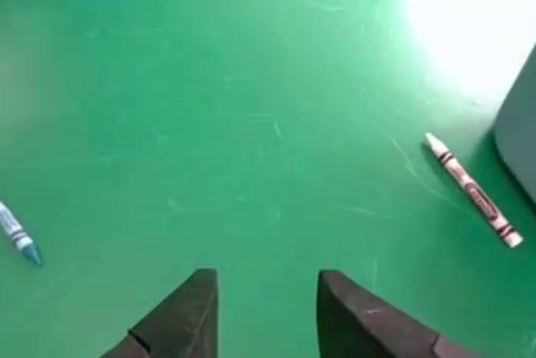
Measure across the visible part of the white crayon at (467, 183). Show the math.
True size ~ 9.2 cm
Opposite edges: (427, 133), (516, 244)
Size in the image = sqrt((516 - 427)**2 + (244 - 133)**2) = 142 px
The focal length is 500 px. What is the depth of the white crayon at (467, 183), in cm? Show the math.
Distance = focal length * true size / size in the image = 500 * 9.2 / 142 = 32.4 cm
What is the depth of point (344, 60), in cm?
37.4
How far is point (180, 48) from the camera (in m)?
0.37
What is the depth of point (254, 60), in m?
0.37
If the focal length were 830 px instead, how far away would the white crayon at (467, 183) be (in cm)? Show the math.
Distance = focal length * true size / size in the image = 830 * 9.2 / 142 = 53.8 cm
